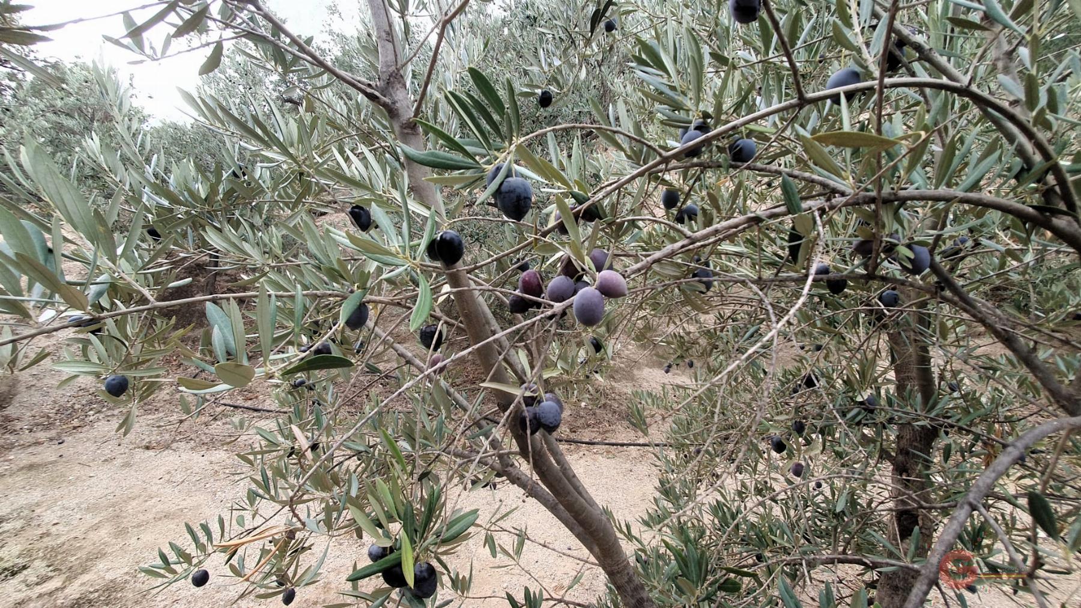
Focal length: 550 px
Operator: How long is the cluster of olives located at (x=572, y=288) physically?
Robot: Approximately 8.0 centimeters.
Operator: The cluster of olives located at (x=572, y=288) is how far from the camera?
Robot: 36.9 centimeters, roughly.
